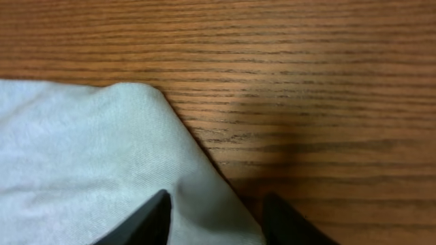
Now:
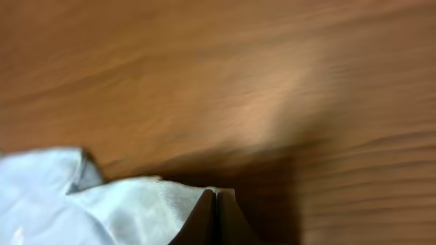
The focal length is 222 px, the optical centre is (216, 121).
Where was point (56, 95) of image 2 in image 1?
out of view
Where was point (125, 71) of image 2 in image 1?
out of view
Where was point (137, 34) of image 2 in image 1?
out of view
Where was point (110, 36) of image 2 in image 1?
out of view
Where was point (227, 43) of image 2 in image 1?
out of view
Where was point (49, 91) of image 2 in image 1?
out of view
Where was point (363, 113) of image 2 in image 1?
out of view
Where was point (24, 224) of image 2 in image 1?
out of view
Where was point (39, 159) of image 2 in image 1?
out of view
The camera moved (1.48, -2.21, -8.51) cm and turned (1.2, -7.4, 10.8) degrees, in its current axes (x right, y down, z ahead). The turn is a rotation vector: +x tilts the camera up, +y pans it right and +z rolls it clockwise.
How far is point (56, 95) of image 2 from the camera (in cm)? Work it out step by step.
Match in image 1: out of view, so can't triangulate
Estimated depth ≈ 26.1 cm
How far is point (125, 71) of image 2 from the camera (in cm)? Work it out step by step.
Match in image 1: out of view, so can't triangulate
Estimated depth ≈ 22.9 cm
